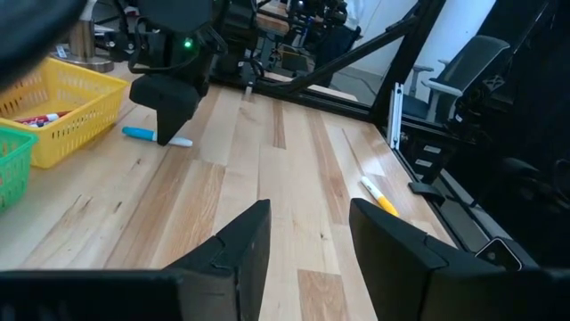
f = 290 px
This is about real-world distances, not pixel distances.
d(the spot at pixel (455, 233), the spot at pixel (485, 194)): 2.19 meters
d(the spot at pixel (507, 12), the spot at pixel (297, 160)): 2.65 meters
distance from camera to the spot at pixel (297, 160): 0.45 meters
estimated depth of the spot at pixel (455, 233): 0.41 meters
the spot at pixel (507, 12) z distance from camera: 2.17 meters
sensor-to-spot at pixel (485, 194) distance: 2.18 meters
